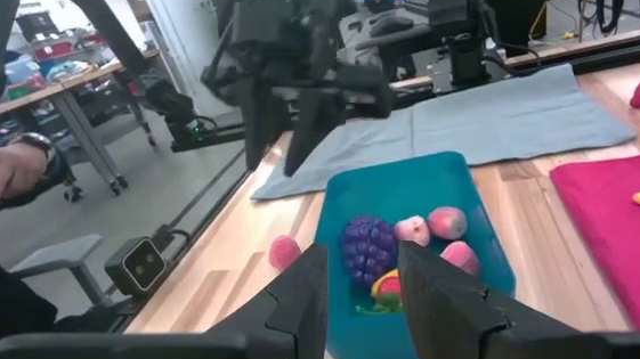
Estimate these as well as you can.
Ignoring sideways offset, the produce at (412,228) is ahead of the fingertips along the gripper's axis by 19.6 cm.
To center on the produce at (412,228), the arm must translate right.
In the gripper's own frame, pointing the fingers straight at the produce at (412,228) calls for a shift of 6.2 cm to the right and 8.8 cm down.
